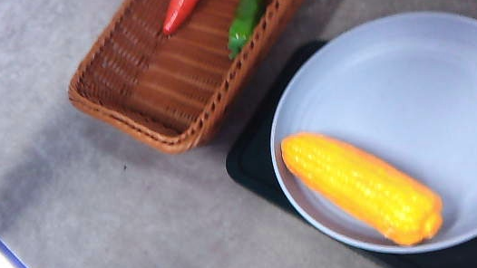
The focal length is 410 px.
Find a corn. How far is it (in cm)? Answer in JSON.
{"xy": [360, 182], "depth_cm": 29.0}
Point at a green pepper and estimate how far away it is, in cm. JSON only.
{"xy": [248, 10], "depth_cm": 40.8}
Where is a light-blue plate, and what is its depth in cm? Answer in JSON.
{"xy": [406, 86], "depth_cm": 34.3}
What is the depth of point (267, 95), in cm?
40.4
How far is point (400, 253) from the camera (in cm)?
30.3
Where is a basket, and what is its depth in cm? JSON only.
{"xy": [164, 89], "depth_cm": 45.5}
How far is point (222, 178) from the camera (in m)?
0.393
